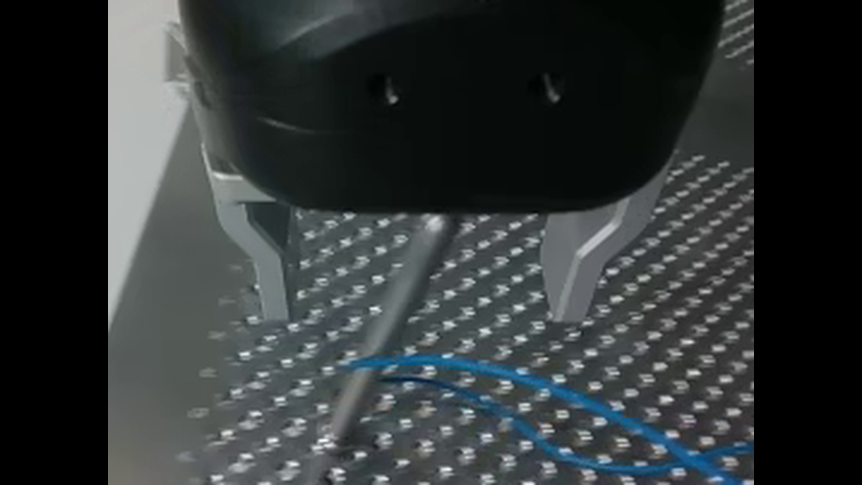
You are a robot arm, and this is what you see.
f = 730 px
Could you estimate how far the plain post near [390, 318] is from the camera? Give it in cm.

~24.4 centimeters

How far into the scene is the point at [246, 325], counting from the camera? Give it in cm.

~34.8 centimeters

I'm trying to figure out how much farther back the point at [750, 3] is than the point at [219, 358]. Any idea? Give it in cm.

~36.9 centimeters

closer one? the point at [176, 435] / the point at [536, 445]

The point at [176, 435]

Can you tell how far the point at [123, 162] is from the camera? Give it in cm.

~39.1 centimeters

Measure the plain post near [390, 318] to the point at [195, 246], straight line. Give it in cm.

~16.3 centimeters

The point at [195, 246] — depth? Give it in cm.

~36.5 centimeters

